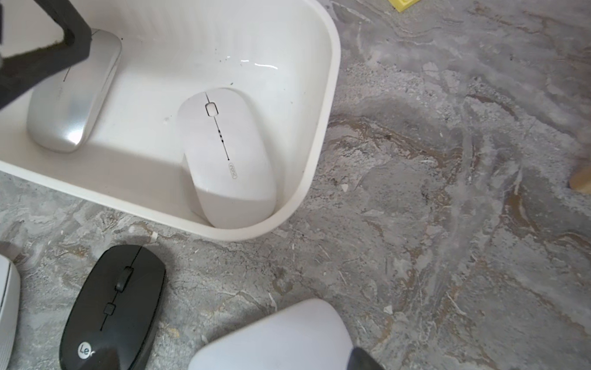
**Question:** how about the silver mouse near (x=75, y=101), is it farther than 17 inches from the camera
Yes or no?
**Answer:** No

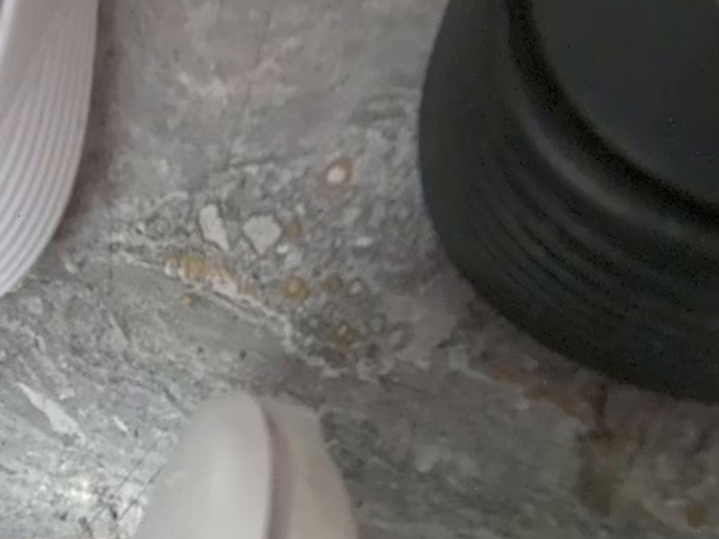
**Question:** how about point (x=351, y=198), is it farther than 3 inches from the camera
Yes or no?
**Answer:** Yes

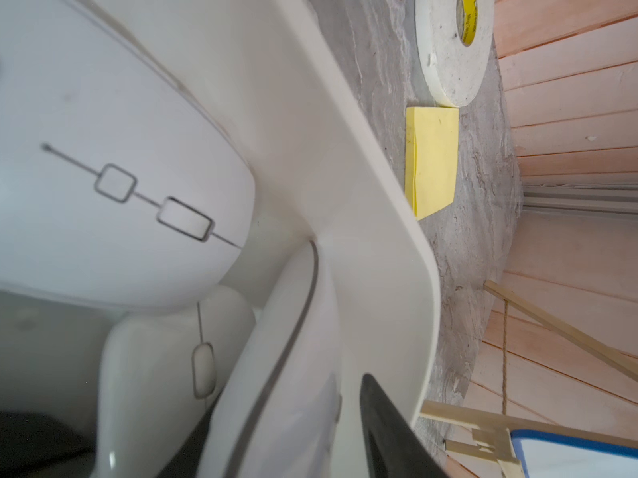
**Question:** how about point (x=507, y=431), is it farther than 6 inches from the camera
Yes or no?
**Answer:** Yes

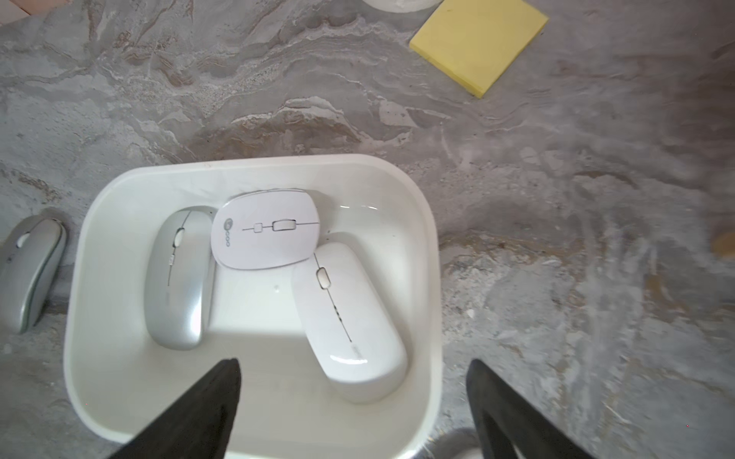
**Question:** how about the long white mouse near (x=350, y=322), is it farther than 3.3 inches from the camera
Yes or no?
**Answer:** Yes

